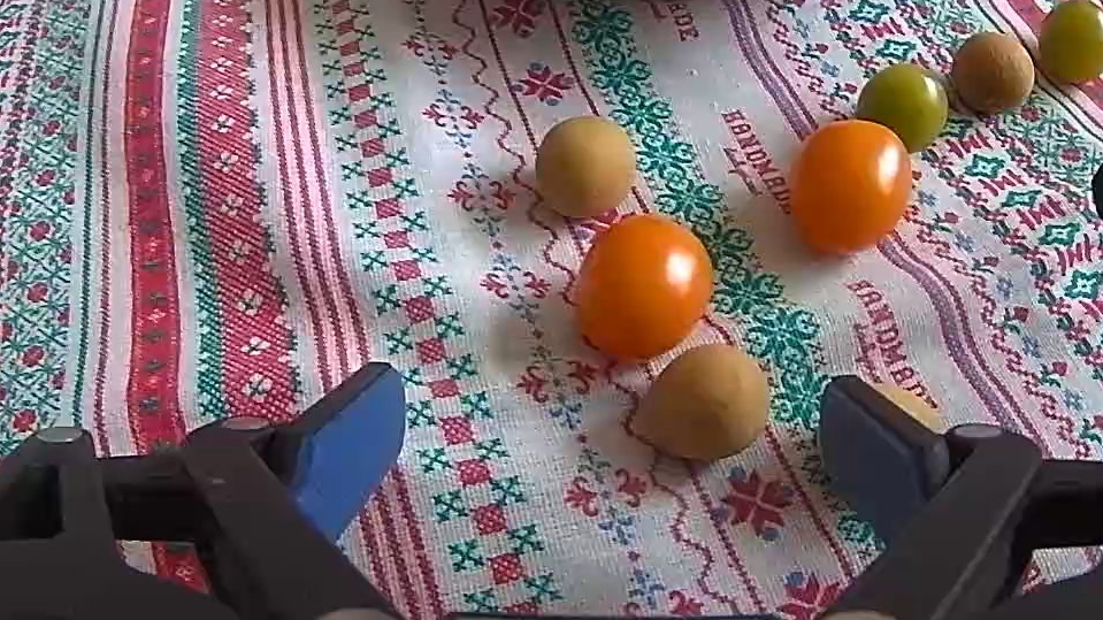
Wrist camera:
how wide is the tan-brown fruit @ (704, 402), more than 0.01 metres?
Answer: yep
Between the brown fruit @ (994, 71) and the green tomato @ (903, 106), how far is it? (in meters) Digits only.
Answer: 0.043
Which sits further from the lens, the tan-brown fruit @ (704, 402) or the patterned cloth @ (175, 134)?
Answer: patterned cloth
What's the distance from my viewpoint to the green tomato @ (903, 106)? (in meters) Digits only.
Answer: 0.237
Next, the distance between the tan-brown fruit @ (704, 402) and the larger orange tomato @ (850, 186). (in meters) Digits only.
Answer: 0.071
